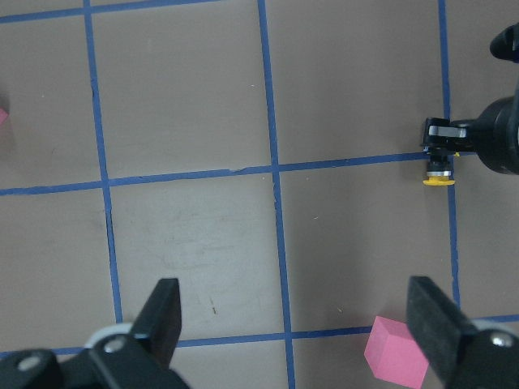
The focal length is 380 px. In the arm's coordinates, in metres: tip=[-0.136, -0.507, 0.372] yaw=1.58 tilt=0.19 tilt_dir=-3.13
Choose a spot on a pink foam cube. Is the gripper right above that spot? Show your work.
Pink foam cube: at (395, 358)
Spot straight below the gripper: (281, 215)
Offset right in the image ≈ 0.141 m
Offset up in the image ≈ -0.177 m
Image right, in the arm's axes = (cos(yaw), sin(yaw)) = (cos(1.58), sin(1.58)) = (-0.009, 1.000)
Image up, in the arm's axes = (-sin(yaw), cos(yaw)) = (-1.000, -0.009)
Move = offset right × image right + offset up × image up = 0.141 × (-0.009, 1.000) + (-0.177) × (-1.000, -0.009) = (0.176, 0.143) m
New position = tip + move = (-0.136, -0.507) + (0.176, 0.143) = (0.040, -0.364) m
Distance to move = √(0.176² + 0.143²) = 0.227 m
Lined up (within 0.02 m)? 0.227 ≥ 0.02, so no
